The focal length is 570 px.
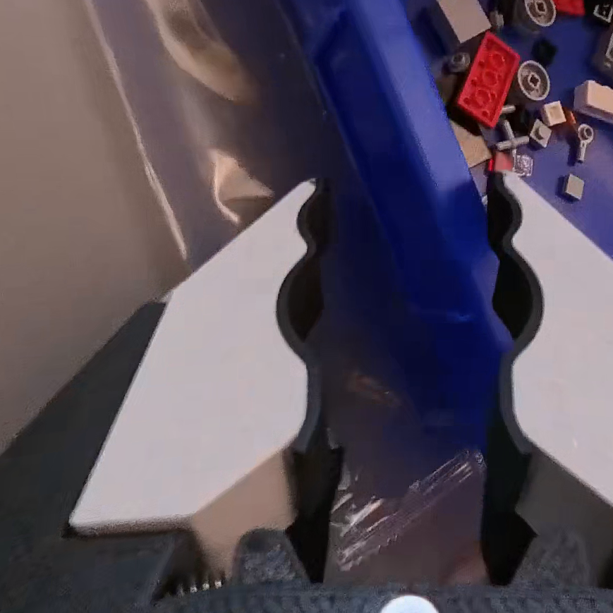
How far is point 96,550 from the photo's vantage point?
0.225 ft

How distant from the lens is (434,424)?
18.2 centimetres

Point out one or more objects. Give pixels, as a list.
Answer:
- clear plastic bag (174, 20)

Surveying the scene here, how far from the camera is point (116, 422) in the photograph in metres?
0.081

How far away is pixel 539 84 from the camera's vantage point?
0.184 meters

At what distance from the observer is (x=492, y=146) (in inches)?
7.29

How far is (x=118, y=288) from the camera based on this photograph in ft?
0.512
